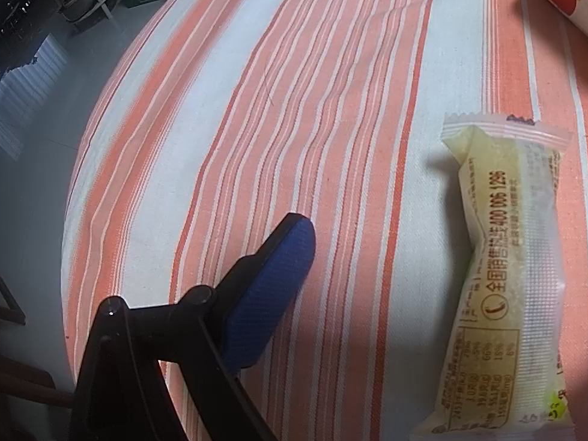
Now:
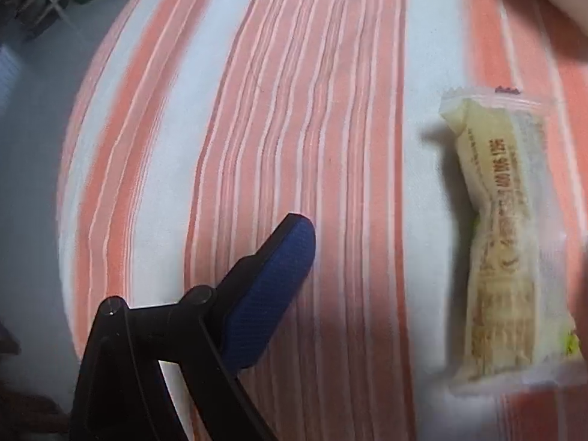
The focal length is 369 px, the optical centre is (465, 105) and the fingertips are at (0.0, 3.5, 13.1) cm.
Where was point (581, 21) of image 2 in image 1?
out of view
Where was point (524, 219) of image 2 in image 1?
[516, 262]
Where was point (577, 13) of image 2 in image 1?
out of view
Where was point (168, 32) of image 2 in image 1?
[193, 39]
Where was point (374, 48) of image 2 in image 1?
[389, 68]
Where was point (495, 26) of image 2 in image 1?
[518, 52]
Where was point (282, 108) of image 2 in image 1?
[290, 121]
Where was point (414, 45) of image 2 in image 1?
[430, 68]
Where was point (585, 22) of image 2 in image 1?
out of view
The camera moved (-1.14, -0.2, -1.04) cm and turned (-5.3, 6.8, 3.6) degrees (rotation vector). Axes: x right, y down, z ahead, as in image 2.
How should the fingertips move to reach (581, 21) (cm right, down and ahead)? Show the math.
Match in image 1: out of view, so can't triangulate
Depth ~ 16.2 cm
Right of the camera ~ 5.4 cm
Down from the camera ~ -3.9 cm
Offset = (right, down, depth) - fingertips = (5.4, -3.9, 16.2) - (0.0, 3.5, 13.1) = (5.4, -7.4, 3.1) cm
Between the fingers? no
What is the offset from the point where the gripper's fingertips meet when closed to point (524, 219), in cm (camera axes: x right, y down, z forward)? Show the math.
Match in image 1: (516, 262)
Lens distortion: large, but it has little effect on this depth
With the camera's turn undone = (516, 262) rotated by (5.3, -6.8, -3.6) degrees = (479, 220)
Disparity in x = 479 - 524 = -45 px
Pixels from centre = 479 - 465 = 14 px
Depth = (focal length * move right - pixels from centre * move ahead) / disparity = (369 * (-1.14) - 14 * (-1.04)) / (-45) = (-420.66 - (-14.56)) / (-45) = -406.1 / (-45) = 9.0 cm
Right of the camera = (x - centre x) * depth / focal length = (524 - 465) * 9.0 / 369 = 1.4 cm
Down from the camera = (y - centre y) * depth / focal length = (219 - 105) * 9.0 / 369 = 2.8 cm
Offset = (right, down, depth) - fingertips = (1.4, 2.8, 9.0) - (0.0, 3.5, 13.1) = (1.4, -0.7, -4.1) cm
Between the fingers? maybe
